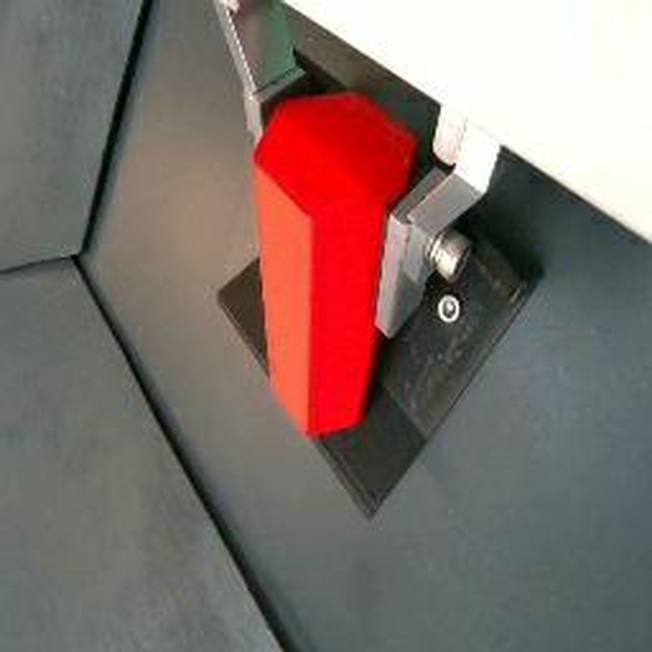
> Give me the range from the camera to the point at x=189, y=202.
27.8 cm
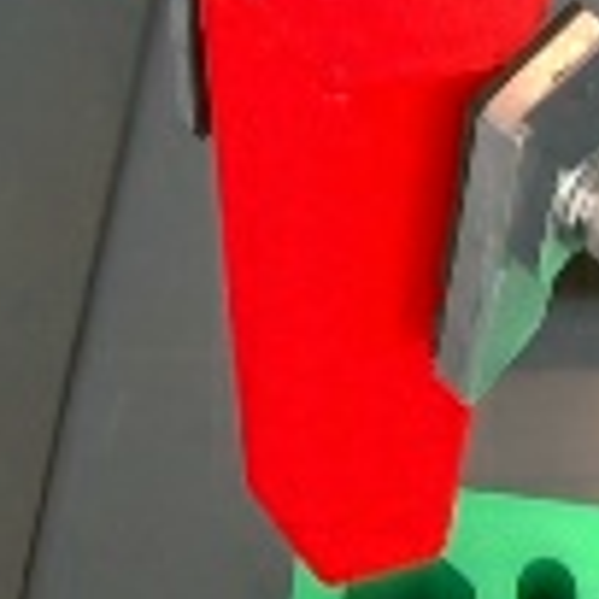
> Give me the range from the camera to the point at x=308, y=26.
12.3 cm
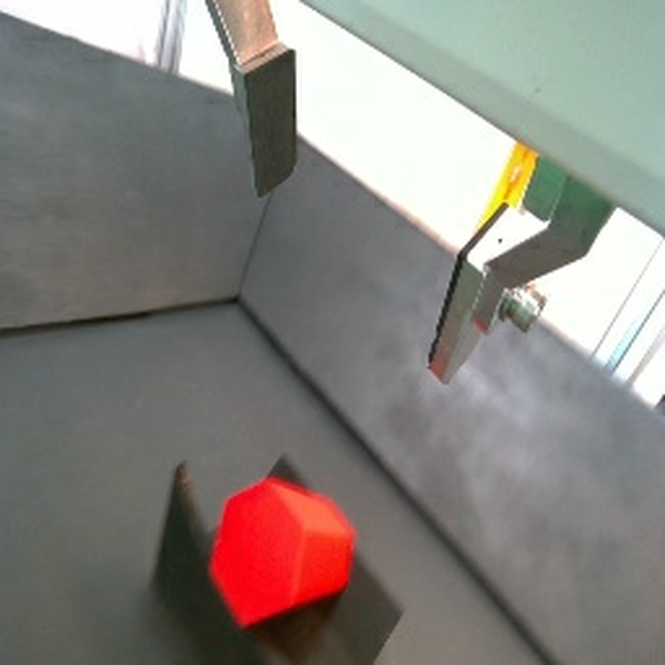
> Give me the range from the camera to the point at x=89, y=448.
29.7 cm
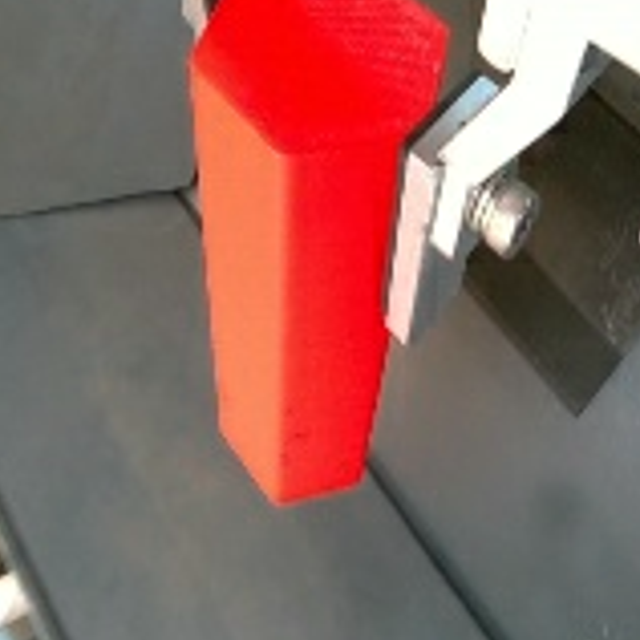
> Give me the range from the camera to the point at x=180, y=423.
43.3 cm
